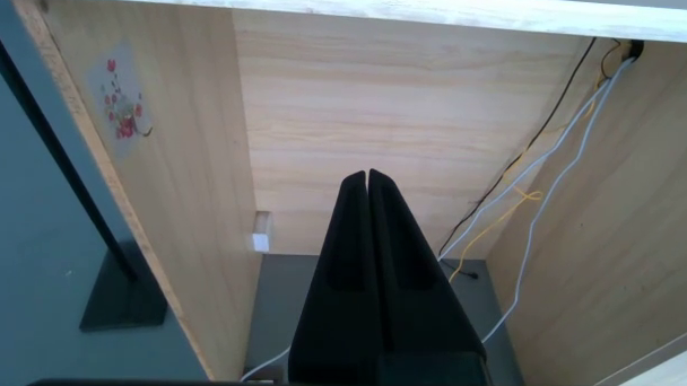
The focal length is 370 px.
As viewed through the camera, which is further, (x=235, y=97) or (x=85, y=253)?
(x=85, y=253)

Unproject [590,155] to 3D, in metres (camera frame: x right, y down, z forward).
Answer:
(0.516, -0.079, 0.798)

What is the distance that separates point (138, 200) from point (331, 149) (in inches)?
21.75

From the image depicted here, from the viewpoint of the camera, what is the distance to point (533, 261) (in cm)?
96.5

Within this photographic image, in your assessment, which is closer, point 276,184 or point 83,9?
point 83,9

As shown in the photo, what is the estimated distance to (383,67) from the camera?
74.8 centimetres

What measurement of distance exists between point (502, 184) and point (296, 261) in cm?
61.9

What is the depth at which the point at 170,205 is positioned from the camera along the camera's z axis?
44.0cm

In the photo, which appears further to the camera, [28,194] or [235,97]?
[28,194]

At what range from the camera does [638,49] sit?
27.81 inches

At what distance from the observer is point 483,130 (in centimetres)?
86.5

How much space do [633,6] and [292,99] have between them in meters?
0.63

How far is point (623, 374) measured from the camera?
2.300 ft

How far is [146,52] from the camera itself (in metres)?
0.37

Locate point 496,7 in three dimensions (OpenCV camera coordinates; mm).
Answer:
(88, -108, 221)

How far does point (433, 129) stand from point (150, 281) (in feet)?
2.78

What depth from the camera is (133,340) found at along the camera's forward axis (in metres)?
0.92

